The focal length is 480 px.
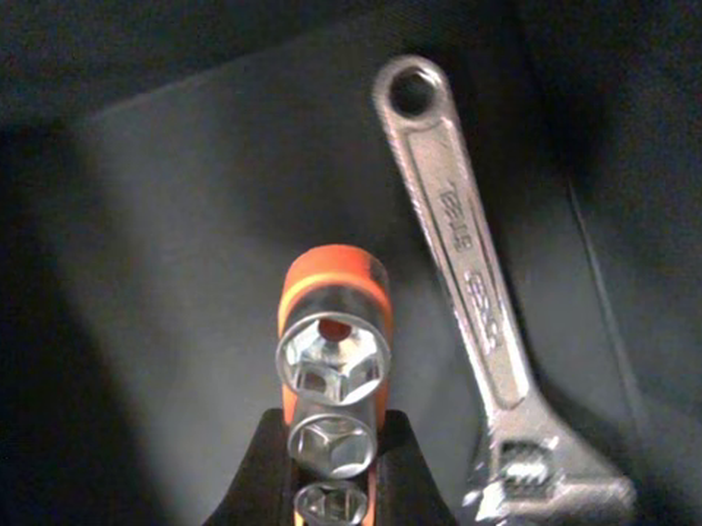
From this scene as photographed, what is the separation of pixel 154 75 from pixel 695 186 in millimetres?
122

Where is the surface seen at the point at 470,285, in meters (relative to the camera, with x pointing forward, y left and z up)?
(0.129, -0.032, -0.006)

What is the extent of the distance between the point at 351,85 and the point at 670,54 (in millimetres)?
71

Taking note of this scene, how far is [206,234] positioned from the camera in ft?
0.42

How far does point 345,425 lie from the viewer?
75 mm

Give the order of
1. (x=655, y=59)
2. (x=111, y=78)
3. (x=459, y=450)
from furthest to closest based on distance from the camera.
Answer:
(x=459, y=450) > (x=111, y=78) > (x=655, y=59)

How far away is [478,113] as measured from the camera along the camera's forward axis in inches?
5.08

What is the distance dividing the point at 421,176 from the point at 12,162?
109 millimetres

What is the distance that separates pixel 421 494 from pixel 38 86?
4.75 inches

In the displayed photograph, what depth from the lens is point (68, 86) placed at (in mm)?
113

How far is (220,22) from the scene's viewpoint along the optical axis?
11.2 centimetres

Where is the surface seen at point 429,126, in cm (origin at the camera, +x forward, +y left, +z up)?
(12.3, -2.0, 3.5)

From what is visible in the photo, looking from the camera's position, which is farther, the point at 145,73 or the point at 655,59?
the point at 145,73

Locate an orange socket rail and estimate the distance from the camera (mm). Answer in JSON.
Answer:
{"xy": [331, 344], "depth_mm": 77}

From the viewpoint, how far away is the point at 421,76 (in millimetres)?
123

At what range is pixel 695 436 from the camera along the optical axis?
109mm

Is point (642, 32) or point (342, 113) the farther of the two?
point (342, 113)

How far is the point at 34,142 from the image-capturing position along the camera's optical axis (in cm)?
12.2

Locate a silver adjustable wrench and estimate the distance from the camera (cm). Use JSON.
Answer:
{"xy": [470, 249], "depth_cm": 12.7}
